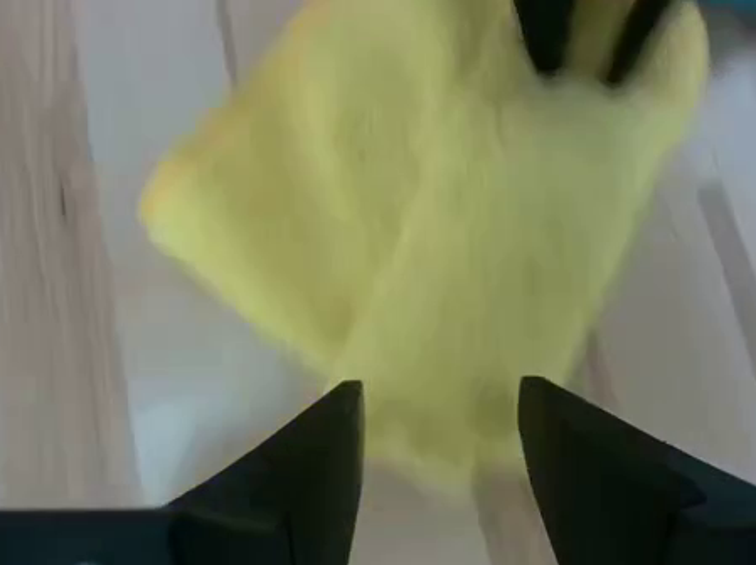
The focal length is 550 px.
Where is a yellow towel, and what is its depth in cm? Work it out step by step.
Pixel: (472, 224)
Edges: (242, 86), (614, 271)
Span in pixels = sqrt((614 - 242)^2 + (271 - 86)^2) = 415 px
Real span: about 11.9 cm
Distance = focal length * real span / span in pixels = 550 * 11.9 / 415 = 15.8 cm
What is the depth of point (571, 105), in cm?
16.0
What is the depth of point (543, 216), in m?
0.15
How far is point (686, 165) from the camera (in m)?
0.17
